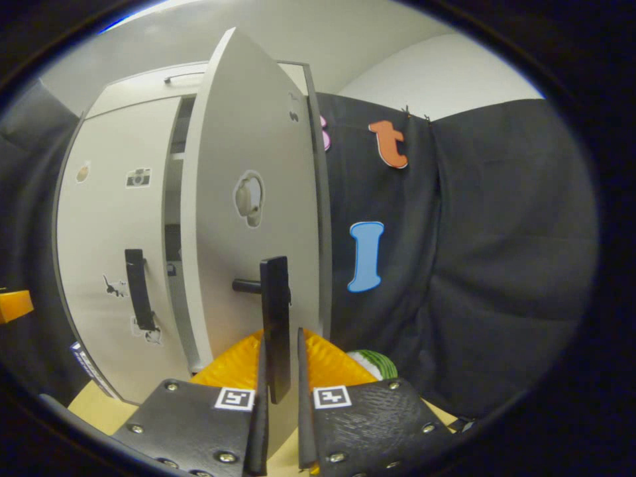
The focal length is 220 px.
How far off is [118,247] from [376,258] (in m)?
0.753

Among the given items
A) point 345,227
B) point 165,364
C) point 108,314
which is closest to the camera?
point 108,314

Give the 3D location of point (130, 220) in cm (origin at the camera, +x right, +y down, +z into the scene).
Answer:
(-25.6, -3.2, 20.8)

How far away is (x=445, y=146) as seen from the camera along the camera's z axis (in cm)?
85.3

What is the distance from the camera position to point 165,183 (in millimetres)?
241

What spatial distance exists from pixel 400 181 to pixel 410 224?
0.200 metres

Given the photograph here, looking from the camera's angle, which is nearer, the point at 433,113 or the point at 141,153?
the point at 141,153

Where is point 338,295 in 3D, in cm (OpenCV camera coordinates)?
(7.4, 22.4, 71.3)

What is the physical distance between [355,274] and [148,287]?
63.5 centimetres

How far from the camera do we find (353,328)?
744 millimetres

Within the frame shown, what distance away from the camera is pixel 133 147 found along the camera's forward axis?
206 millimetres

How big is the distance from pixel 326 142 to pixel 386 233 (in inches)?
17.08

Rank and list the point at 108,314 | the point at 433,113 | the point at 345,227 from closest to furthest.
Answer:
the point at 108,314 → the point at 345,227 → the point at 433,113

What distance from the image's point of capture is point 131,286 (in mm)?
194

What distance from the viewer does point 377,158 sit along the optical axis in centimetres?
77.1

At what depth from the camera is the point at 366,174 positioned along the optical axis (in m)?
0.752

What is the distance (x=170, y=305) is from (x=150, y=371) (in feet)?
0.576

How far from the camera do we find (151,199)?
8.72 inches

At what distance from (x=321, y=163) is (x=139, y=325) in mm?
396

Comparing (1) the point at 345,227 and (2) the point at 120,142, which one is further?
(1) the point at 345,227

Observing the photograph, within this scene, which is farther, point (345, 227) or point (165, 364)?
point (345, 227)

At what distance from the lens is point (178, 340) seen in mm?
247

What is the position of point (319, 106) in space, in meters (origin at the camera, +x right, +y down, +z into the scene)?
(0.031, -0.594, 0.697)
